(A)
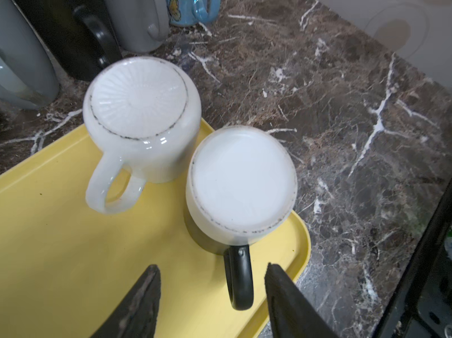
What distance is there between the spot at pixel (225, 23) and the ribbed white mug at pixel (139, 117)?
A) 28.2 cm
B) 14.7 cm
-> A)
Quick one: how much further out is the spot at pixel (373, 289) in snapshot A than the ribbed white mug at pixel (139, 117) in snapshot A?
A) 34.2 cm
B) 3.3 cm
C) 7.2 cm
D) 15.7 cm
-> C)
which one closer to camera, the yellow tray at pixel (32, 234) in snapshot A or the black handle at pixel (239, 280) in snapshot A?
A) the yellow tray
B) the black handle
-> B)
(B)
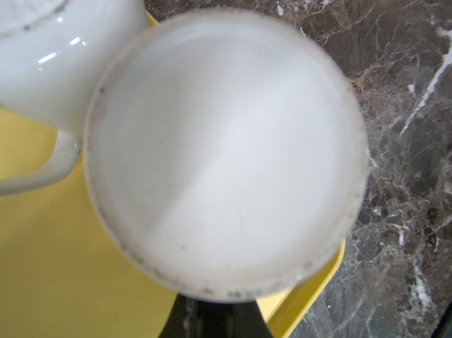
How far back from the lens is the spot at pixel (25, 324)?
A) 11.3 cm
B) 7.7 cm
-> A)
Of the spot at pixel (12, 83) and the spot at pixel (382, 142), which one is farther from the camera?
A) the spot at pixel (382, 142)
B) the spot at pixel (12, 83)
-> A)
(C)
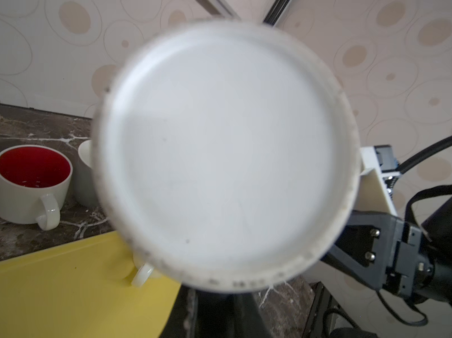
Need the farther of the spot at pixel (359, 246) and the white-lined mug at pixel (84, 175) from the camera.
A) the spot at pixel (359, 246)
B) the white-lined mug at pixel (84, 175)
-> B)
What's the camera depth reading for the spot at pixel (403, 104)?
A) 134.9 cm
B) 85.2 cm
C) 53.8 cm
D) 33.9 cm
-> C)
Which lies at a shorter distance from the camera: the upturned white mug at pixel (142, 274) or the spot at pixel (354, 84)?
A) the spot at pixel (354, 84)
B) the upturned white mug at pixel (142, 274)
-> B)
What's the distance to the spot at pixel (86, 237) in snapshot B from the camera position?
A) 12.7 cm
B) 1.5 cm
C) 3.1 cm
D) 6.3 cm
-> A)
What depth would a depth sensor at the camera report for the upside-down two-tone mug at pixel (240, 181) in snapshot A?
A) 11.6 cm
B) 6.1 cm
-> A)
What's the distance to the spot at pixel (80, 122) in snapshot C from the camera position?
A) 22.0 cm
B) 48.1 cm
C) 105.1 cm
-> B)
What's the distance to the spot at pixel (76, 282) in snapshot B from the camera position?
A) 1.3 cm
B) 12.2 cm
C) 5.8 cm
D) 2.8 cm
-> B)
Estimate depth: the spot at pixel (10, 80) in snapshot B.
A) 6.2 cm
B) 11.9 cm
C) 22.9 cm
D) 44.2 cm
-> A)
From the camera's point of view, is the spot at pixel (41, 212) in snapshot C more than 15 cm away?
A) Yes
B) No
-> A)
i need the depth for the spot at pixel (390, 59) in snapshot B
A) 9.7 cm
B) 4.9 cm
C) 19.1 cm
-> C)
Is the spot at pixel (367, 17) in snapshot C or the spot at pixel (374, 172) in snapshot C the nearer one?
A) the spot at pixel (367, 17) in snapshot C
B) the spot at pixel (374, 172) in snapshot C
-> B)
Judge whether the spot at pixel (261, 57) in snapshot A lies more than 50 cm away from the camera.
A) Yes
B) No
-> B)
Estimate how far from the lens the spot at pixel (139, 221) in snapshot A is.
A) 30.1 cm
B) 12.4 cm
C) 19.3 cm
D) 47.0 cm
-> C)
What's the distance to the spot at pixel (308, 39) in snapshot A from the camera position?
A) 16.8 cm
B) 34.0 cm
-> B)
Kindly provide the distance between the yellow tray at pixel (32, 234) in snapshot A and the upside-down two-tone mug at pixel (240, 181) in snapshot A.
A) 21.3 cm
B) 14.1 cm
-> A)
